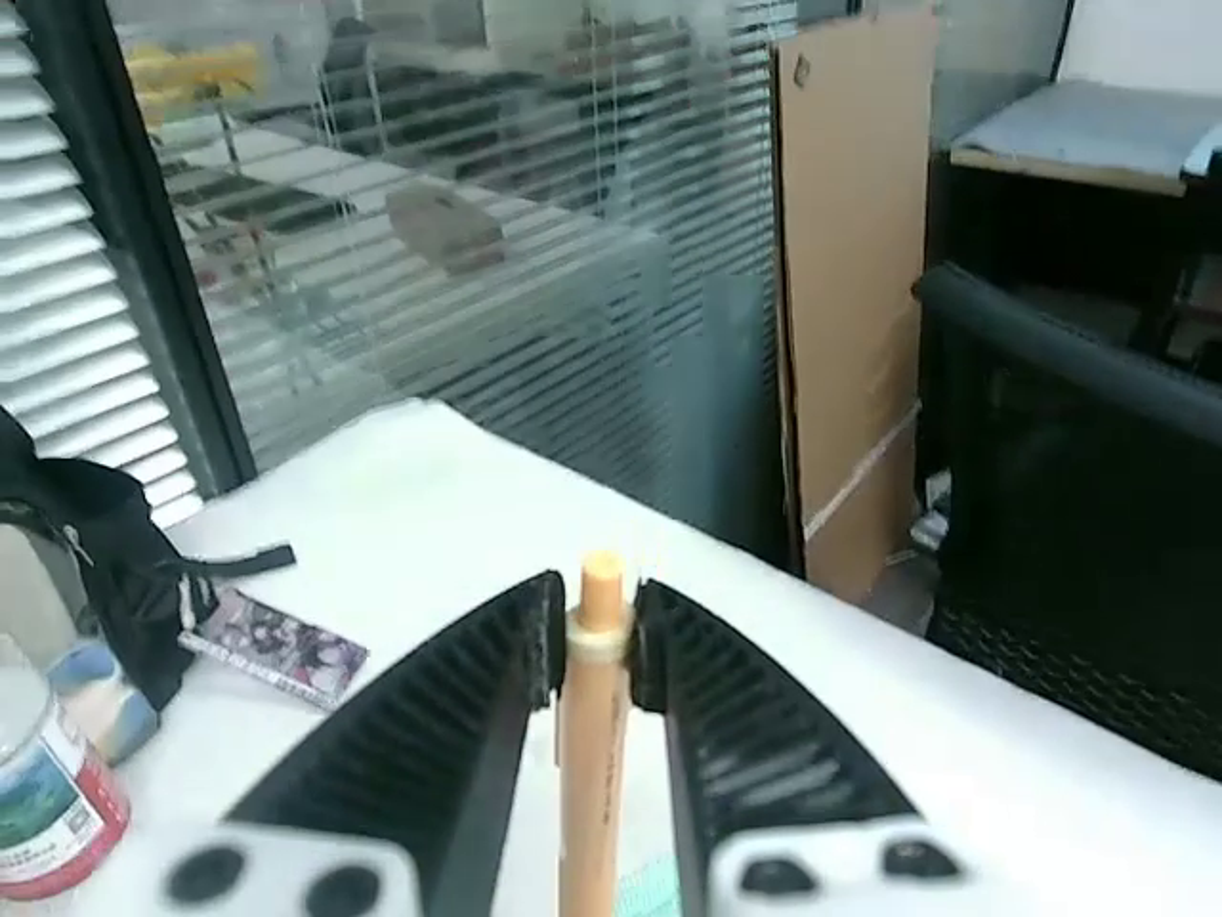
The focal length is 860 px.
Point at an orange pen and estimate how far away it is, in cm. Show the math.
Position in the image: (594, 767)
Edges: (557, 732), (624, 734)
Size in the image = √((624 − 557)² + (734 − 732)²) = 67 px
Physical size ≈ 1.1 cm
Distance = focal length × physical size ÷ size in the image = 860 × 1.1 ÷ 67 = 14.1 cm
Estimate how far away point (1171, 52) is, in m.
1.830
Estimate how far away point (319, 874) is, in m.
0.072
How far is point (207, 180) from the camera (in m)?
0.667
